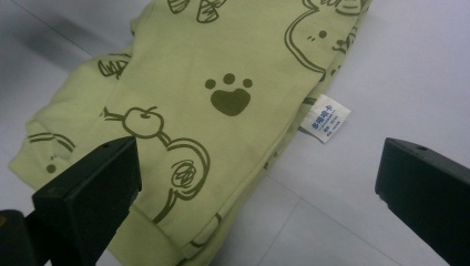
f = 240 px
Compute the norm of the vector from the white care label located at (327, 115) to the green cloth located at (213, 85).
7.3 cm
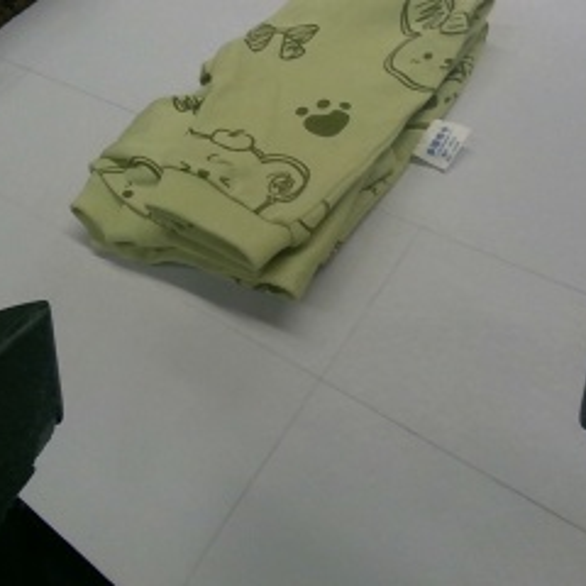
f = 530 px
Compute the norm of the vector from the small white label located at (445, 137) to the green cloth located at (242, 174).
11.0 cm
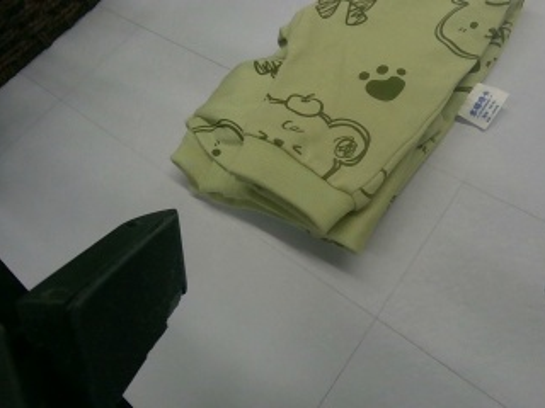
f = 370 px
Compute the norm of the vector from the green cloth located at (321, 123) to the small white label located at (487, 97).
10.4 cm
